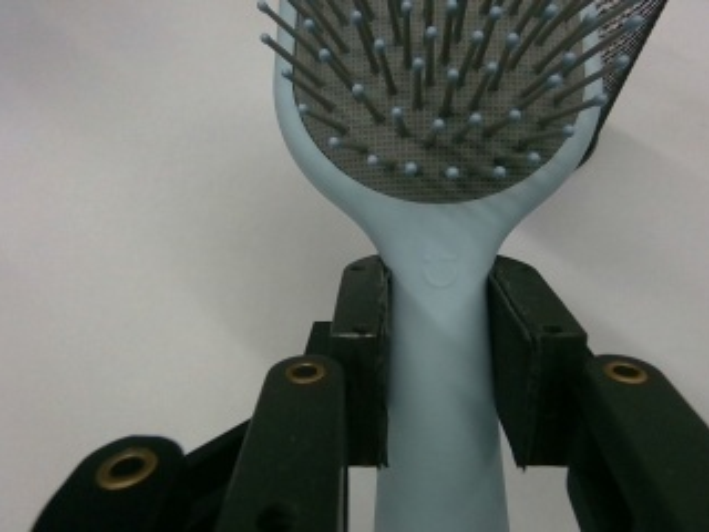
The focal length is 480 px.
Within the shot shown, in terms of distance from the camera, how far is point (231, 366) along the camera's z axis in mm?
183

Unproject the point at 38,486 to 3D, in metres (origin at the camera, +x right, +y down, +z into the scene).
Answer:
(-0.102, 0.072, 0.165)

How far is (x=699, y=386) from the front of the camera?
172 mm

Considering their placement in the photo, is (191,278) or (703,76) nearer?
(191,278)

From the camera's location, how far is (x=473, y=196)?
0.082m

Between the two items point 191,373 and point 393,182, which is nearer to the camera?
point 393,182

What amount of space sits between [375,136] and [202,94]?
0.212 meters

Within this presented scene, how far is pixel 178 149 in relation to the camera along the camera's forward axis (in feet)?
0.792

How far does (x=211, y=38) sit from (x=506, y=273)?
26.6 centimetres

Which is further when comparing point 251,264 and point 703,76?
point 703,76

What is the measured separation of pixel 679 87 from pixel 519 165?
10.07 inches

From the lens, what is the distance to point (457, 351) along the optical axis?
0.085 metres

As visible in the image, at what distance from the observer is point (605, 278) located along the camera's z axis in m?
0.198

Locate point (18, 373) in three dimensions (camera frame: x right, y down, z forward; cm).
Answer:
(-12.2, 3.9, 18.5)

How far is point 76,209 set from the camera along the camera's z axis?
0.733ft

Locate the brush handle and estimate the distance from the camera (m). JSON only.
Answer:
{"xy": [439, 366], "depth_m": 0.084}

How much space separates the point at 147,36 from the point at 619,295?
0.952 ft

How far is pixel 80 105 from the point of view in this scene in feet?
0.850
